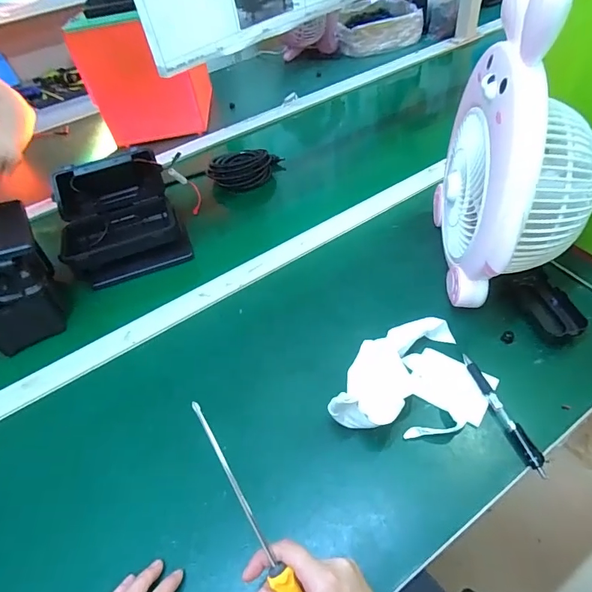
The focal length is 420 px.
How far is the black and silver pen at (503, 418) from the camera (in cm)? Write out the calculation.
Edges: (463, 363), (545, 473)
True size across the view ≈ 14.6 cm
Apparent size = sqrt((545 - 463)^2 + (473 - 363)^2) = 137 px
Distance = focal length * true size / apparent size = 420 * 14.6 / 137 = 44.8 cm
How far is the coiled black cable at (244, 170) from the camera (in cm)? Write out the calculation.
Edges: (206, 174), (283, 160)
True size across the view ≈ 15.1 cm
Apparent size = sqrt((283 - 206)^2 + (174 - 160)^2) = 78 px
Distance = focal length * true size / apparent size = 420 * 15.1 / 78 = 81.3 cm
